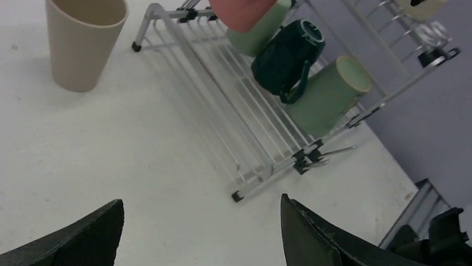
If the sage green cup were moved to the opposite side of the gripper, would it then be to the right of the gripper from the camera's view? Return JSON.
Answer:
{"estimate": "no"}
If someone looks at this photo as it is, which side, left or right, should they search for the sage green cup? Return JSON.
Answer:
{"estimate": "right"}
